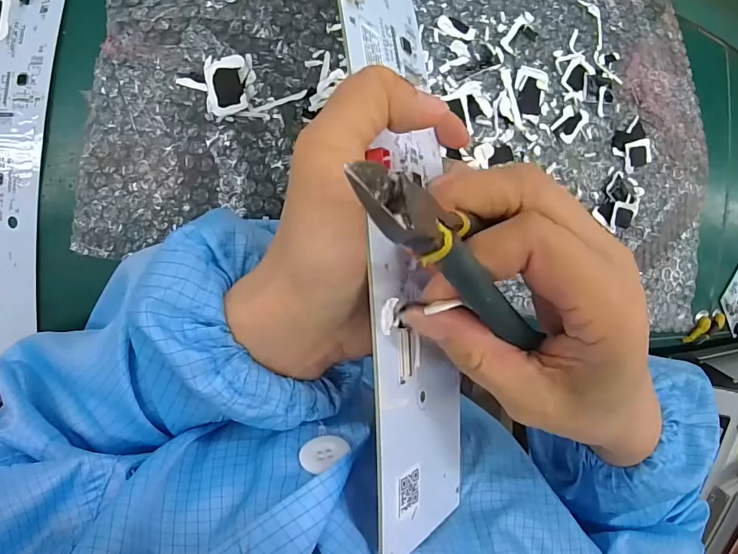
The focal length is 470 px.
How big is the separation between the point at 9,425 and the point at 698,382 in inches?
14.90

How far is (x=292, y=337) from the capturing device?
6.55 inches

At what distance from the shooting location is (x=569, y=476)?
9.61 inches

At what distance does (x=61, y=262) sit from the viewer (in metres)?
0.266

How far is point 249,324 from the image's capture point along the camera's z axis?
0.164m

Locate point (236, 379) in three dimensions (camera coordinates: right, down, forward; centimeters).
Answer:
(-4.7, 3.7, 16.4)

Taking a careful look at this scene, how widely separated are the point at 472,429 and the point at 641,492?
102 mm

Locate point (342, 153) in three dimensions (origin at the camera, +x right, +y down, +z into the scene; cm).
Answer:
(-0.8, -3.8, 14.4)

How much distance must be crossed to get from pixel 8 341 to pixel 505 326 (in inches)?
12.71

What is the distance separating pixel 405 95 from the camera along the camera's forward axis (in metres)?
0.147

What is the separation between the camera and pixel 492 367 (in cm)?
15.6

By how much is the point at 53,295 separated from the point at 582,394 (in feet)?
1.037

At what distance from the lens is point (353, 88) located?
0.470 feet

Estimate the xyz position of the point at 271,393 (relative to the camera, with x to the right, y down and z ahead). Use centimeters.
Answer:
(-3.6, 4.4, 17.2)

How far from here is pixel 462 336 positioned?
0.506ft

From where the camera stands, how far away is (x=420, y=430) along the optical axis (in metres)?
0.178
